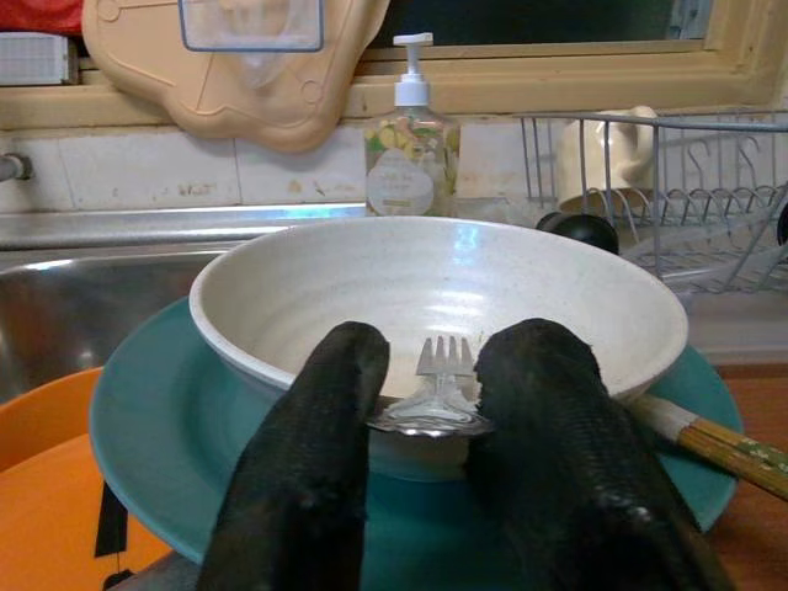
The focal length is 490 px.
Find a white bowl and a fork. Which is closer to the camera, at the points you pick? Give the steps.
White bowl: pixel (420, 277), depth ≈ 24.4 cm
Fork: pixel (438, 411), depth ≈ 9.1 cm
Depths: 9.1 < 24.4
Closer to the camera: fork
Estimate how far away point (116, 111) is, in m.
0.519
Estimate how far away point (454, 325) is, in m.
0.235
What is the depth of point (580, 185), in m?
0.420
